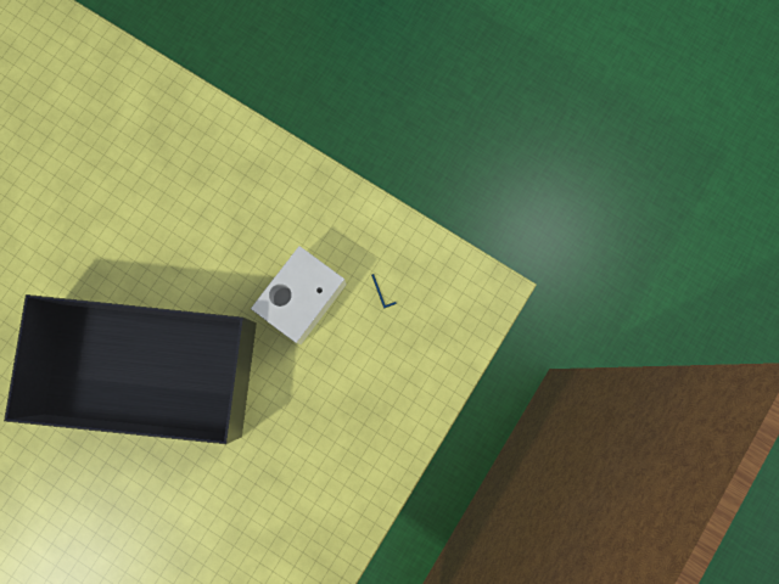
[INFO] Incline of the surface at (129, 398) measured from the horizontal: 0 deg
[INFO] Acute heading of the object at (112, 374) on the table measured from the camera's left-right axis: 6 deg
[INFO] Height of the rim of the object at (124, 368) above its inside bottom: 9.6 centimetres
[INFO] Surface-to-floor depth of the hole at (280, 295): 4.3 centimetres
